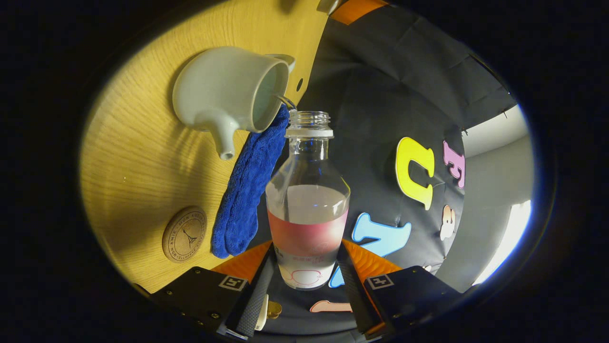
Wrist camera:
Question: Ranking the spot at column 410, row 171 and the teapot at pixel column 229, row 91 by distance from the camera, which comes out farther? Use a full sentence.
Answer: In this photo, of the spot at column 410, row 171 and the teapot at pixel column 229, row 91, the more distant one is the spot at column 410, row 171.

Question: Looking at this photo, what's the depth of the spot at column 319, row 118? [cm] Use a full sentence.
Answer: The spot at column 319, row 118 lies at roughly 8.5cm from the camera.

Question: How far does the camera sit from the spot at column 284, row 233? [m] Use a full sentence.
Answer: Measured from the camera, the spot at column 284, row 233 is 0.090m away.

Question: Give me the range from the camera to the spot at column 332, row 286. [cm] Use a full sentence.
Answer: From the viewpoint of this photo, the spot at column 332, row 286 is 42.3cm away.

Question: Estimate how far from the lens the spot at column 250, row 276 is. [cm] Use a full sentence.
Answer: The distance between the lens and the spot at column 250, row 276 is 7.3cm.

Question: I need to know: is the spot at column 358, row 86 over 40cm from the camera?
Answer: Yes.

